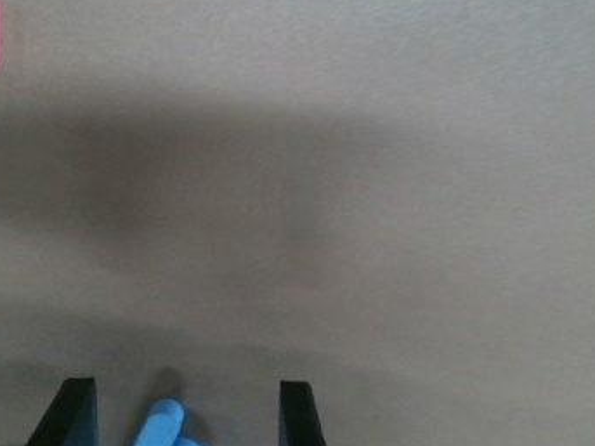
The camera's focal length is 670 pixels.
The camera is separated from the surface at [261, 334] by 18.1 centimetres.
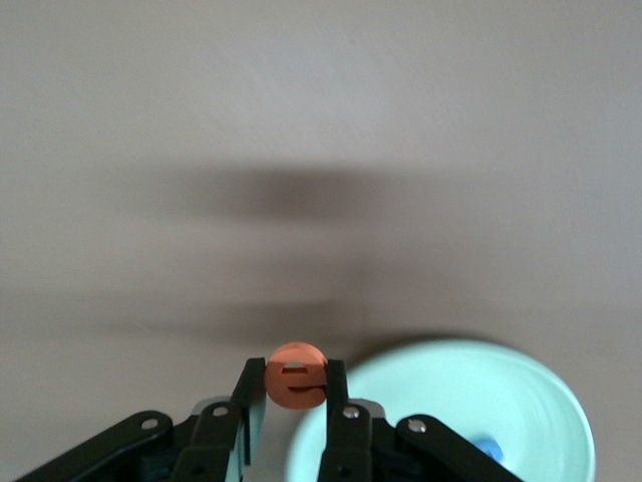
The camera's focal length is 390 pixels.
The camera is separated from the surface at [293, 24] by 20.5 centimetres.
